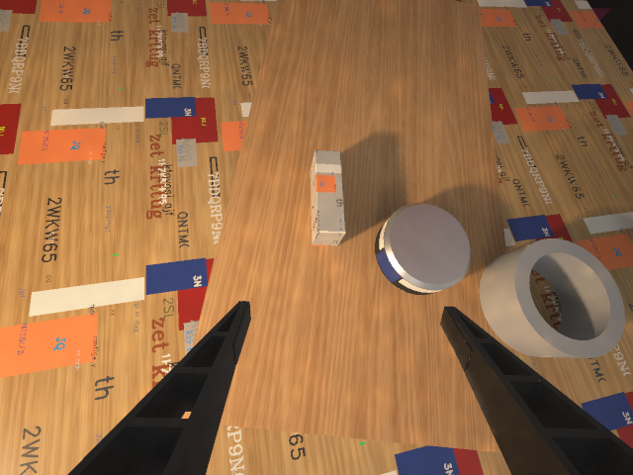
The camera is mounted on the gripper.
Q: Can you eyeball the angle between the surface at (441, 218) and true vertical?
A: 90 deg.
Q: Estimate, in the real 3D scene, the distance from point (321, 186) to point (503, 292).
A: 188 millimetres.
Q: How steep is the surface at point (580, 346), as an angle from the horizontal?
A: 0 deg.
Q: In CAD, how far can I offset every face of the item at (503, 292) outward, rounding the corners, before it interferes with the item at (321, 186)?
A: 150 millimetres.
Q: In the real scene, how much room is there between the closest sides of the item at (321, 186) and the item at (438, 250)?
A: 37 millimetres.
